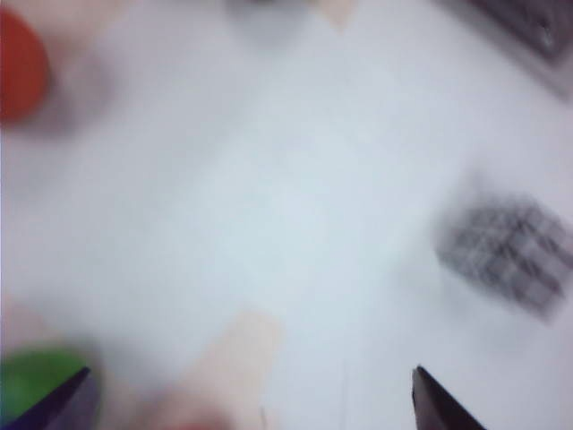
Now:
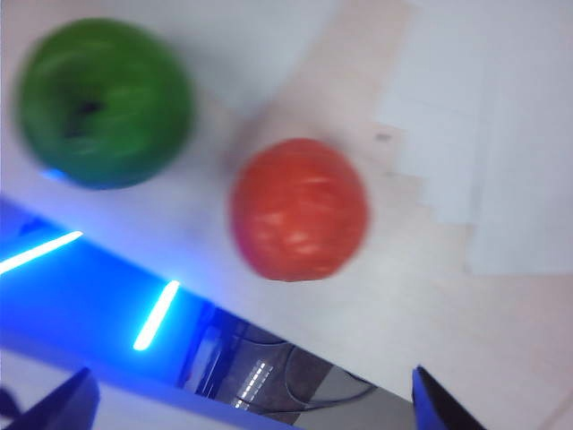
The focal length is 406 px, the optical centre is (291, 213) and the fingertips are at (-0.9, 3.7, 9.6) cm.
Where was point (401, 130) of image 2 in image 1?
[280, 408]
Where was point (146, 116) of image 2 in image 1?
out of view
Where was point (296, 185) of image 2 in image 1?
out of view
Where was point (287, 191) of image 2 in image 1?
out of view
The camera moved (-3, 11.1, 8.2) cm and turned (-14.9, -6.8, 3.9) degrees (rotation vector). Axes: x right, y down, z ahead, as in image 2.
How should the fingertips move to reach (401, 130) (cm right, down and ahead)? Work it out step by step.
Same point in image 1: (280, 408)
Lens distortion: small
Corrected for the turn = (280, 408) rotated by (14.9, 6.8, -3.9) degrees = (336, 289)
Parallax in y = 289 - 130 = 159 px
Pixels from centre = 289 - 213 = 76 px
Depth = (focal length · move down - pixels from centre · move ahead) / parallax = (406 · 11.1 - 76 · 8.2) / 159 = (4506.6 - 623.2) / 159 = 3883.4 / 159 = 24.4 cm
Right of the camera = (x - centre x) · depth / focal length = (401 - 291) · 24.4 / 406 = 6.6 cm
Down from the camera = (y - centre y) · depth / focal length = (130 - 213) · 24.4 / 406 = -5.0 cm
Offset = (right, down, depth) - fingertips = (6.6, -5.0, 24.4) - (-0.9, 3.7, 9.6) = (7.5, -8.7, 14.8) cm
If I closed now, would that point be between the fingertips? no
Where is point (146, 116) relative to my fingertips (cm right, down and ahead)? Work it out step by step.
Same point in image 1: out of view, so can't triangulate
Depth by eye ≈ 18.1 cm
Right of the camera = (x - centre x) · depth / focal length = (146 - 291) · 18.1 / 406 = -6.5 cm
Down from the camera = (y - centre y) · depth / focal length = (116 - 213) · 18.1 / 406 = -4.3 cm
Offset = (right, down, depth) - fingertips = (-6.5, -4.3, 18.1) - (-0.9, 3.7, 9.6) = (-5.6, -8.0, 8.5) cm
If I closed now, would that point be between the fingertips? no
